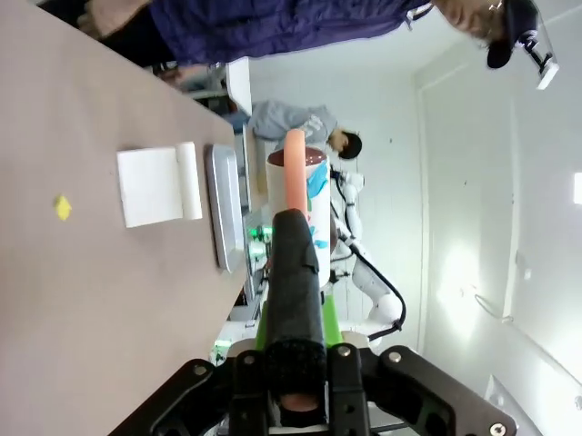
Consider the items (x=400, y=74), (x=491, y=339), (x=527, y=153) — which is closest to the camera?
(x=527, y=153)

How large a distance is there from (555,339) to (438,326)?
2095mm

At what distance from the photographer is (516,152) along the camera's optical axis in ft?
6.936

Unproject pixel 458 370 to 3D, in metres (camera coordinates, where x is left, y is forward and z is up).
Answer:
(-1.804, 3.154, -1.512)

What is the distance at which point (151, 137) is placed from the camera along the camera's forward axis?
49.6cm

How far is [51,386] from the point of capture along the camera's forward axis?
0.723 ft

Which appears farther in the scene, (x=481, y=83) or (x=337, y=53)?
(x=337, y=53)

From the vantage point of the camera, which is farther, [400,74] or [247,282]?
[400,74]

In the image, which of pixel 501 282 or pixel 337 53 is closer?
pixel 501 282

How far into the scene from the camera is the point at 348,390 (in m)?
0.086

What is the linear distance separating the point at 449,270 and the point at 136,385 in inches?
144.41

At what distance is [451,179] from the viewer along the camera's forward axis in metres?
3.313

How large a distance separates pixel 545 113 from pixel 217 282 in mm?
2322

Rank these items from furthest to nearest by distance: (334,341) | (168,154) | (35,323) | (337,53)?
(337,53), (168,154), (35,323), (334,341)

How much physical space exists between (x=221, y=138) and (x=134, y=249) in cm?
67.8

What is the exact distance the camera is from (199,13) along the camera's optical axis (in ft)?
1.677

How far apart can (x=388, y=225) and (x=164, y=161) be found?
3990 mm

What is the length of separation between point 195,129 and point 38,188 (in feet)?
1.808

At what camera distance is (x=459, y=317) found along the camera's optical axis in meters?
3.223

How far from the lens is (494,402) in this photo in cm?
236.8

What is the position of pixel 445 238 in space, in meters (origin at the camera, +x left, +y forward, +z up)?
(-1.733, 3.586, -0.041)

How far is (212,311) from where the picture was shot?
793mm

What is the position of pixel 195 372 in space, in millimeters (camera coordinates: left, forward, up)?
(33, 96, -44)
